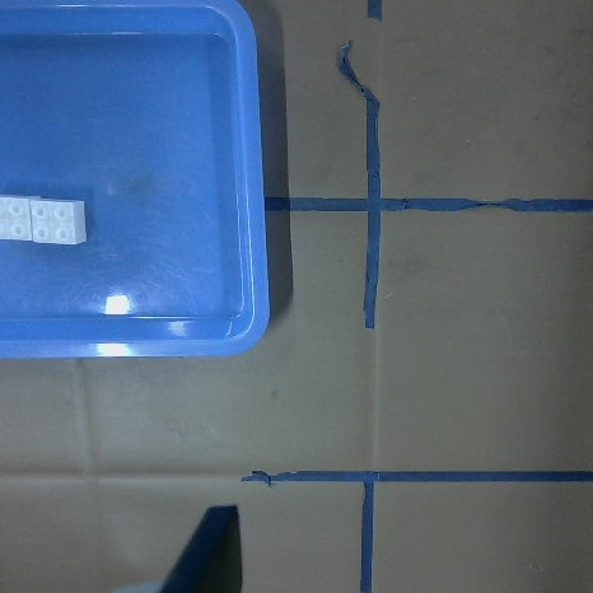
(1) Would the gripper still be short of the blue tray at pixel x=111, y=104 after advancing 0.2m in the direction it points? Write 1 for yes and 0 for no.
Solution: 1
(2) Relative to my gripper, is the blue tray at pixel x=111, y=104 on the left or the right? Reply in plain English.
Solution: For the blue tray at pixel x=111, y=104, it's left.
